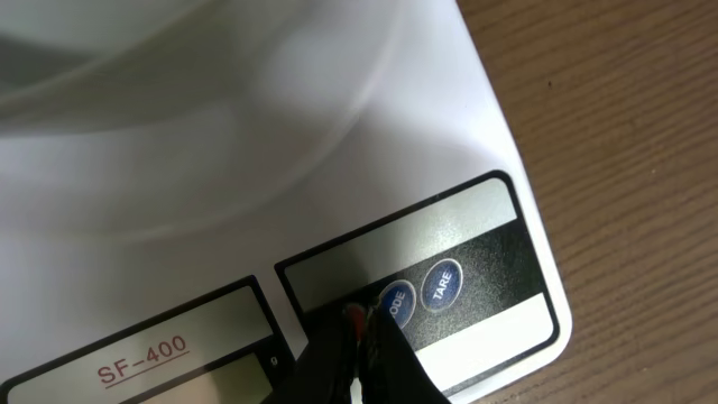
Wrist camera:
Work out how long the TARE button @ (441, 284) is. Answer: 1.6 centimetres
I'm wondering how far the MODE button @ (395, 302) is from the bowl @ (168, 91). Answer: 8.2 centimetres
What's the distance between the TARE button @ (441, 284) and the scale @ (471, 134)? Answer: 4.2 centimetres
